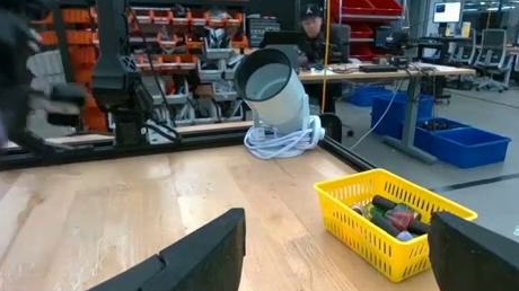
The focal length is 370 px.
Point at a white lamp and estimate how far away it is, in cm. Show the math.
Location: (286, 132)
Opposite edges: (249, 55), (292, 155)
Apparent size = √((292 - 249)² + (155 - 55)²) = 109 px
Actual size ≈ 20.0 cm
Distance = focal length × actual size / apparent size = 370 × 20.0 / 109 = 67.9 cm
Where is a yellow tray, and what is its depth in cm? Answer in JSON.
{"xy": [401, 258], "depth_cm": 34.2}
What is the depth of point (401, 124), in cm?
324.1
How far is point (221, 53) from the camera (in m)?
2.15
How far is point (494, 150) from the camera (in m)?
2.87
